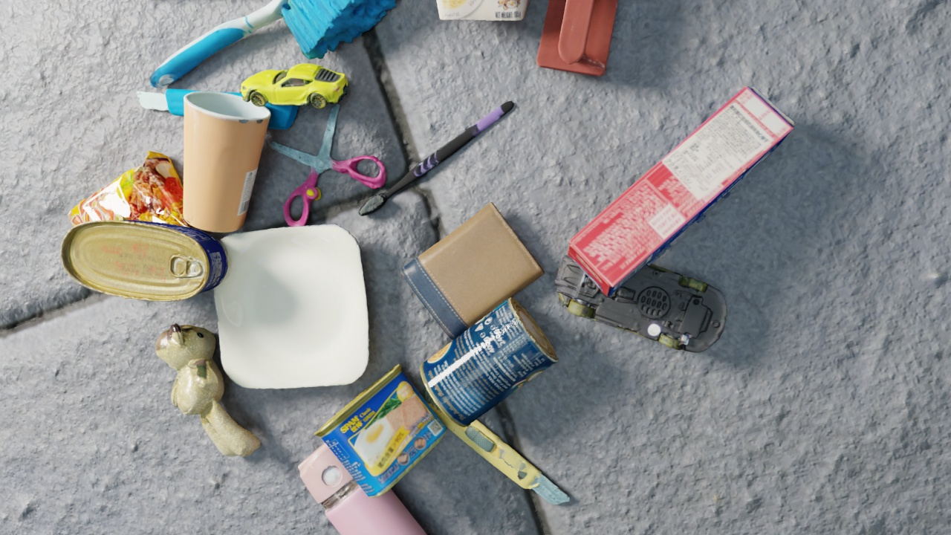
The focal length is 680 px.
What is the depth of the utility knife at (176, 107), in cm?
70.2
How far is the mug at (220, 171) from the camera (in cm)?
66.9
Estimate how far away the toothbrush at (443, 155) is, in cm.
66.9
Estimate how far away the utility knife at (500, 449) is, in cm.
68.6
